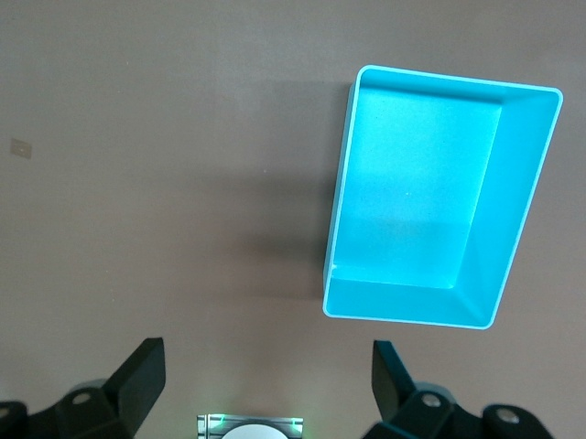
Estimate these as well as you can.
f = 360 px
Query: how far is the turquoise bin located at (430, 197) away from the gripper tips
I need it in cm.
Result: 44.3cm
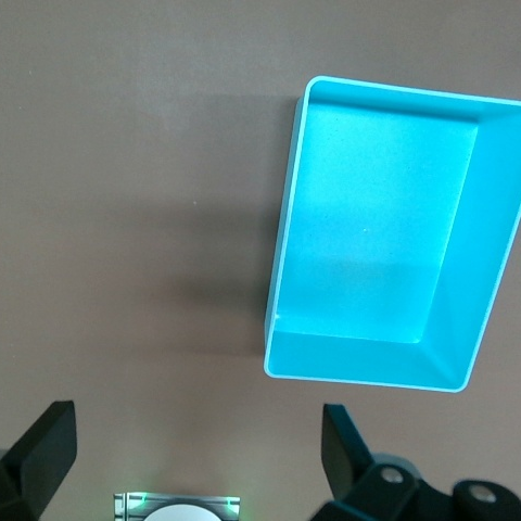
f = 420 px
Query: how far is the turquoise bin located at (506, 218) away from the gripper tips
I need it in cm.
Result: 41.9cm
